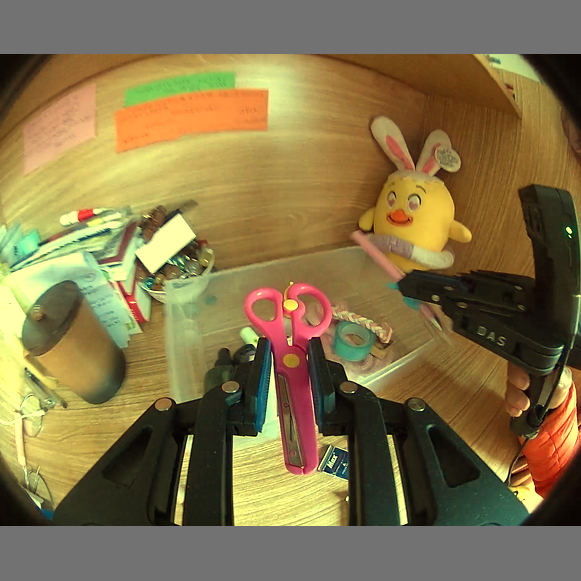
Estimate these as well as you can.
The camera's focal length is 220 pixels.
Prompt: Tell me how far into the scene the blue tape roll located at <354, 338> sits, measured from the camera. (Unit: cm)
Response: 19.6cm

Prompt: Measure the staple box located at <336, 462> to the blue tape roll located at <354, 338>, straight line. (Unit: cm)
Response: 11.6cm

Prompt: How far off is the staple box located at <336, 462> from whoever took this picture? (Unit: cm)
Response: 14.5cm

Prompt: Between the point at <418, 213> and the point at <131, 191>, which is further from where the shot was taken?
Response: the point at <418, 213>

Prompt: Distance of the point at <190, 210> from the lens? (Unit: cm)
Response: 28.2cm

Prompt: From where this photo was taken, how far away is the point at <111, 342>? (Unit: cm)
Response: 18.1cm

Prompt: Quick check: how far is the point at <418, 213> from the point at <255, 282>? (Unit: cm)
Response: 26.0cm

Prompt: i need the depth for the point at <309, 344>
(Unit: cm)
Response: 11.0cm

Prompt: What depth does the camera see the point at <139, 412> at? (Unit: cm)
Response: 16.5cm

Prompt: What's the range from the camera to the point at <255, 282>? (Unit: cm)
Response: 24.6cm

